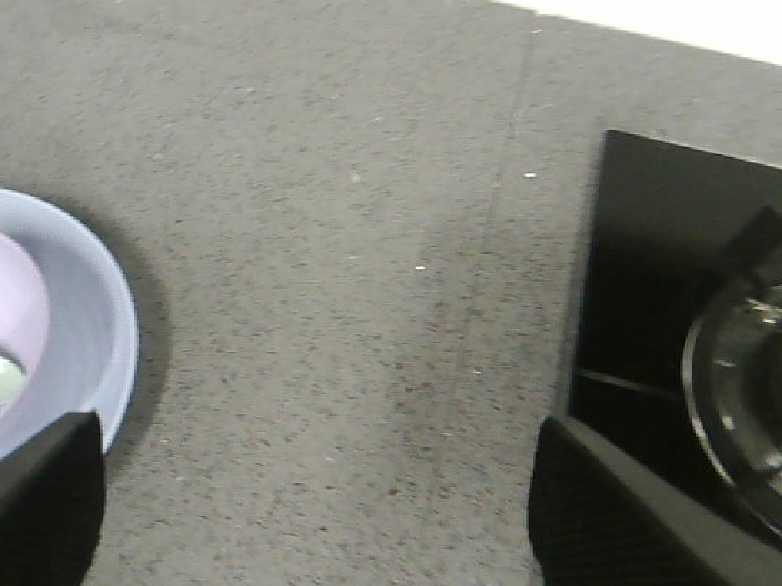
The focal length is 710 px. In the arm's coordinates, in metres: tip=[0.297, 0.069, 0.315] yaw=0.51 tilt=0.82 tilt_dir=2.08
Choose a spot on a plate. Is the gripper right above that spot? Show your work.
Plate: pixel (102, 319)
Spot straight below the gripper: (311, 581)
Error right in the image ≈ -0.119 m
Error up in the image ≈ 0.131 m
Image right, in the arm's axes = (cos(yaw), sin(yaw)) = (cos(0.51), sin(0.51)) = (0.873, 0.488)
Image up, in the arm's axes = (-sin(yaw), cos(yaw)) = (-0.488, 0.873)
Move = error right × image right + error up × image up = -0.119 × (0.873, 0.488) + 0.131 × (-0.488, 0.873) = (-0.168, 0.056) m
New position = tip + move = (0.297, 0.069) + (-0.168, 0.056) = (0.129, 0.125) m
Distance to move = √((-0.168)² + 0.056²) = 0.177 m
Lined up (within 0.02 m)? 0.177 ≥ 0.02, so no
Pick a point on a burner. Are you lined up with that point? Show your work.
Burner: pixel (738, 385)
Spot straight below the gripper: (311, 581)
Error right in the image ≈ 0.227 m
Error up in the image ≈ 0.102 m
Image right, in the arm's axes = (cos(yaw), sin(yaw)) = (cos(0.51), sin(0.51)) = (0.873, 0.488)
Image up, in the arm's axes = (-sin(yaw), cos(yaw)) = (-0.488, 0.873)
Move = error right × image right + error up × image up = 0.227 × (0.873, 0.488) + 0.102 × (-0.488, 0.873) = (0.148, 0.200) m
New position = tip + move = (0.297, 0.069) + (0.148, 0.200) = (0.445, 0.269) m
Distance to move = √(0.148² + 0.200²) = 0.249 m
Lined up (within 0.02 m)? 0.249 ≥ 0.02, so no
